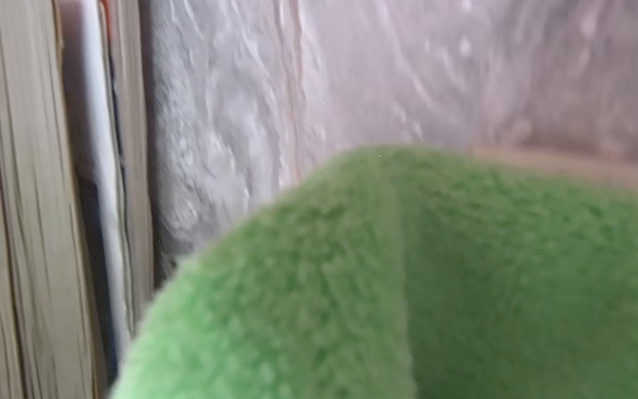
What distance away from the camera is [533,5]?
0.086 meters

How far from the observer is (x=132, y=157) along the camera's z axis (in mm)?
163

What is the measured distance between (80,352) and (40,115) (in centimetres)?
8.2

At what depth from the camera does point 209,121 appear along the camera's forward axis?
0.495ft

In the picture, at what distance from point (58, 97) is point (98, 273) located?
6.1cm

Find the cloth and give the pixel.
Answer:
[558,391]

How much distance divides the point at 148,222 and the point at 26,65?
5.9 centimetres

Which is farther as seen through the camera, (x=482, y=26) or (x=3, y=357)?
(x=3, y=357)

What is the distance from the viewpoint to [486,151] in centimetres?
9.4

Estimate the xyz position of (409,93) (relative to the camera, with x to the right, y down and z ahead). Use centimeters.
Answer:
(2.0, -2.1, 10.4)

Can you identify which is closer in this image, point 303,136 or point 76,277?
point 303,136

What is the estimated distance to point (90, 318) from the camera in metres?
0.172

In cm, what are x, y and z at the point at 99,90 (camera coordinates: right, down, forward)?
(-7.2, -3.2, 15.7)

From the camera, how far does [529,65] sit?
0.286ft

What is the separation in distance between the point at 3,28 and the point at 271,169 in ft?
0.303

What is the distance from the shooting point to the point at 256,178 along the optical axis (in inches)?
5.49

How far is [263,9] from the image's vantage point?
129 millimetres

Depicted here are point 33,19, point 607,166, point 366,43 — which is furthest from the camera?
point 33,19
